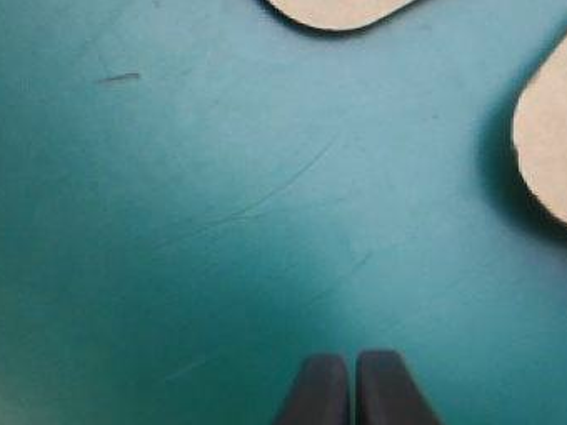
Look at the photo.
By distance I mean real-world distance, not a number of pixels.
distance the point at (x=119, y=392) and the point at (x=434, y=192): 0.081 m.
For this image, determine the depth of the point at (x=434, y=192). 0.183 m.
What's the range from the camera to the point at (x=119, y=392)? 0.180 m.
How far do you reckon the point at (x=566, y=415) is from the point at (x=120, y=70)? 0.124 m.
